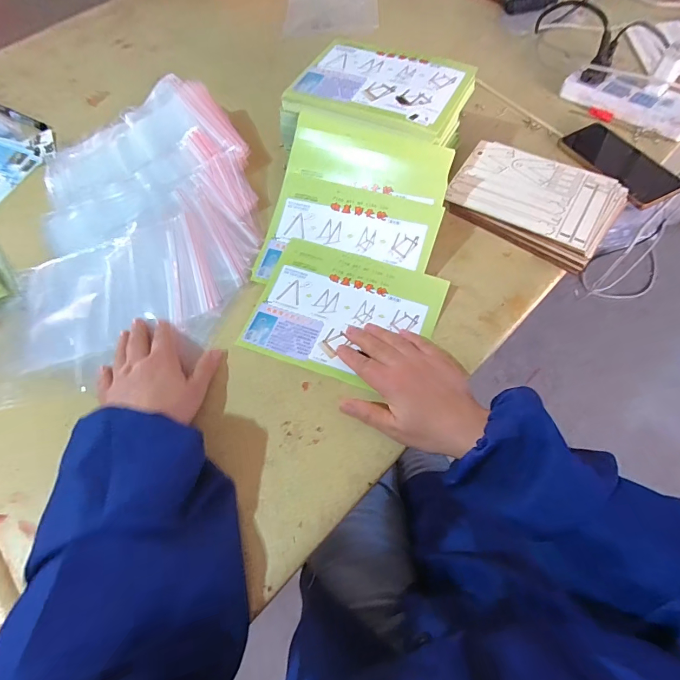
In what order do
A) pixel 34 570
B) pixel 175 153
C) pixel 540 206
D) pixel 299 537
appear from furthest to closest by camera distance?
pixel 175 153
pixel 540 206
pixel 299 537
pixel 34 570

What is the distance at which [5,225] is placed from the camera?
0.57 metres

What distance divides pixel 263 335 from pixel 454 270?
24.9 cm

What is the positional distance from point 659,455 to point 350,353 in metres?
1.04

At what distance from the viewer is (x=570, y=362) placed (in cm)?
113.9

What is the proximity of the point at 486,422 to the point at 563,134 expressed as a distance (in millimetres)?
476

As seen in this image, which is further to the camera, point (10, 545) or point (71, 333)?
point (71, 333)

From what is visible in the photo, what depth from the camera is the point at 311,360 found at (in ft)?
1.44

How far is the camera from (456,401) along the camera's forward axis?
36.8cm

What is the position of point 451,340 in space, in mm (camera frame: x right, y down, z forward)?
(128, 1, 441)

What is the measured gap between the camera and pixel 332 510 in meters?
0.36

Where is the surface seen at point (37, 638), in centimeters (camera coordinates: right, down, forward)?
(-19.1, 18.8, 24.3)

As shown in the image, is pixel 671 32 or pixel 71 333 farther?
pixel 671 32

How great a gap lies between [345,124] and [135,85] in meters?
0.54

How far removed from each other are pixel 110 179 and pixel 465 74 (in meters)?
0.51

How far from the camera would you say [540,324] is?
3.871 feet

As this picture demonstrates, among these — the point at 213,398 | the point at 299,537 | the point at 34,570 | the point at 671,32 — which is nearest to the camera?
the point at 34,570

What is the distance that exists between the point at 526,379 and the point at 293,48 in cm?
99.7

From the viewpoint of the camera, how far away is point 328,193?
49.5 centimetres

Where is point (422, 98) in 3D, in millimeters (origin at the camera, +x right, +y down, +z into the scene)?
(99, -291, 463)

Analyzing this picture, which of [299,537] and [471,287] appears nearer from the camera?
[299,537]

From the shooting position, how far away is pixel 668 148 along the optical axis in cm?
55.2

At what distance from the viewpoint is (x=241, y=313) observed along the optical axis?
1.559 ft
